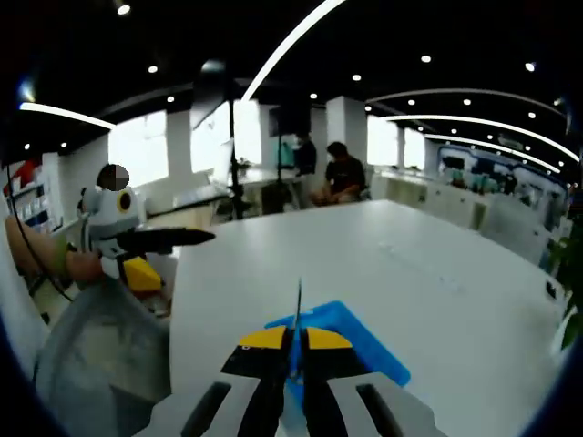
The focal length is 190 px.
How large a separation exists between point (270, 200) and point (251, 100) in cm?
262.6

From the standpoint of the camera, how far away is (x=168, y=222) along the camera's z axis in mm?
3088

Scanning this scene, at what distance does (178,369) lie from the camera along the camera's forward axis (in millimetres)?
199

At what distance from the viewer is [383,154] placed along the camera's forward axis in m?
4.623

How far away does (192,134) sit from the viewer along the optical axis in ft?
10.778

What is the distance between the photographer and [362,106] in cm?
330.1

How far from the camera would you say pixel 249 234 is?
674 millimetres

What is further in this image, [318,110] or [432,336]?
[318,110]

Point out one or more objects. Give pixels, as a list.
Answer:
- blue container (352, 339)

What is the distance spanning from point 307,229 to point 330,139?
3794 millimetres

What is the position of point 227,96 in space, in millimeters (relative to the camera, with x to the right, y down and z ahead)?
(-264, -538, 592)

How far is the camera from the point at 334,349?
0.249 feet

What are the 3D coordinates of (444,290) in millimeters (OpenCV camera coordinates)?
(352, 135, 339)

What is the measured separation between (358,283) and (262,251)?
0.933ft

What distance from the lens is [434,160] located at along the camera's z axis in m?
4.726

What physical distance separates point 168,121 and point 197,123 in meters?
3.430

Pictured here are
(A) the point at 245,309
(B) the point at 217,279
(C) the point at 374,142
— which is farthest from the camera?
(C) the point at 374,142

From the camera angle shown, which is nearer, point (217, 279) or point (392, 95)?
point (217, 279)
